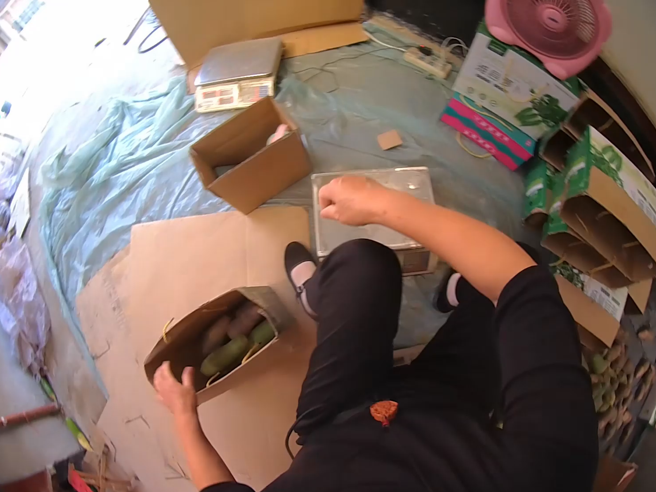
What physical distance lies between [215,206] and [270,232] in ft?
0.75

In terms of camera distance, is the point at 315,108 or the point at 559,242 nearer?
the point at 559,242

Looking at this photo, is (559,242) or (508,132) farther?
(508,132)

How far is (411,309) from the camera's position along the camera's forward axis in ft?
2.55

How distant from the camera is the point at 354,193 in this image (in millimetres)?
337

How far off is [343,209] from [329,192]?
1.51 inches

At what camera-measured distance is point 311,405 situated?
1.375ft

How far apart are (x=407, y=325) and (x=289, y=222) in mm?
475

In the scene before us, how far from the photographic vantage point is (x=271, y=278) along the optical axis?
2.623 feet

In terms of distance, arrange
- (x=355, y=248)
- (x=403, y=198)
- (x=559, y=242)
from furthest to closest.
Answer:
(x=559, y=242) → (x=355, y=248) → (x=403, y=198)

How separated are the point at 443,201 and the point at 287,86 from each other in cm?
68.8

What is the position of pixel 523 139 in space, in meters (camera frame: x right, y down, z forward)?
(0.653, -0.357, 0.682)

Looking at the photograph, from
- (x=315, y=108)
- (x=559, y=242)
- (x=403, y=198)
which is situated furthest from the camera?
(x=315, y=108)

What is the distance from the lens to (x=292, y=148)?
65.0cm

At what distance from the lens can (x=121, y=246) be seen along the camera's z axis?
2.768ft

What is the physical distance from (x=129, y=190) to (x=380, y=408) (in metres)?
1.17

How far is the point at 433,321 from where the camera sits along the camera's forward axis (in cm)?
73.9

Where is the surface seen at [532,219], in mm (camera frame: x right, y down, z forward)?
(677, -85, 709)

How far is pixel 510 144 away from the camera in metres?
0.71

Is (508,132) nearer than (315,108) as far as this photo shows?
Yes

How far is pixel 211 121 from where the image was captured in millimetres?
892

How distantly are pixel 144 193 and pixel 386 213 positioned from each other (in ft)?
3.23

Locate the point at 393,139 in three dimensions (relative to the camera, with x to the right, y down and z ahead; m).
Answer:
(0.214, -0.348, 0.823)
